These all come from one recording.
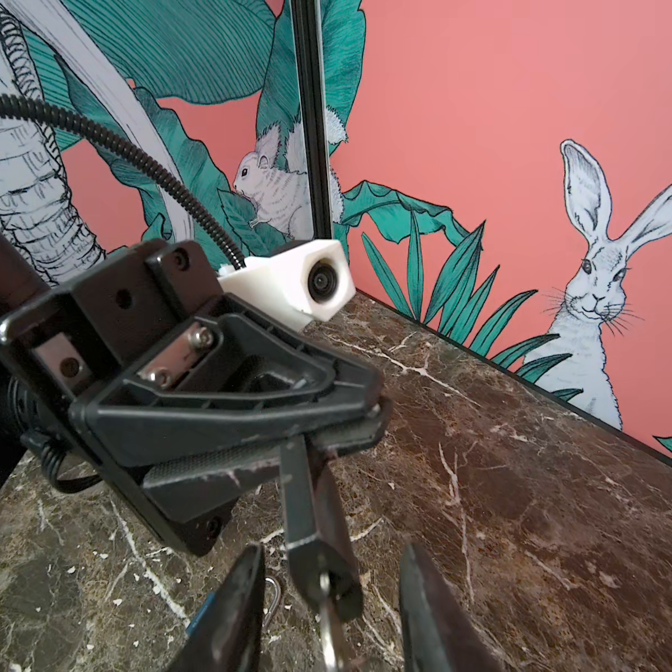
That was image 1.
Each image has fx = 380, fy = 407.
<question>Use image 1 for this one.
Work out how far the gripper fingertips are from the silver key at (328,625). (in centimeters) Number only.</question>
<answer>1.5</answer>
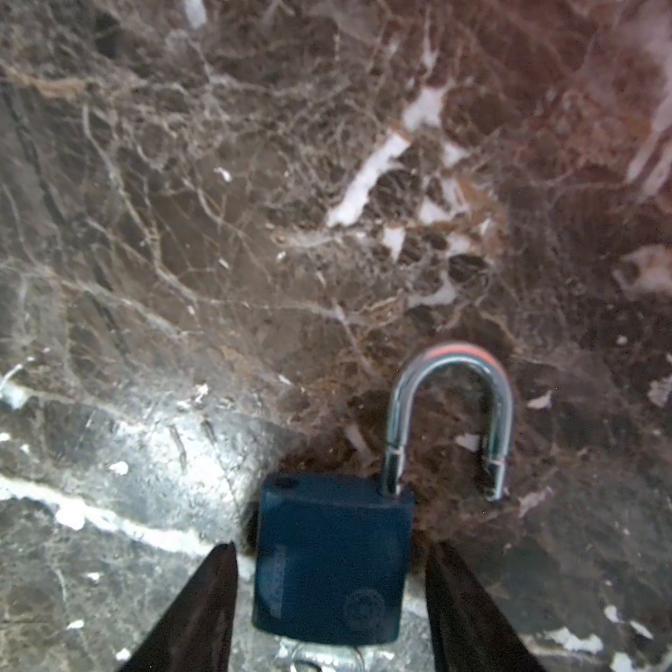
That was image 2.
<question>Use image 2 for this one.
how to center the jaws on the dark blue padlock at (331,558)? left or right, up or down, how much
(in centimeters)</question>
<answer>0.2 right, 0.6 up</answer>
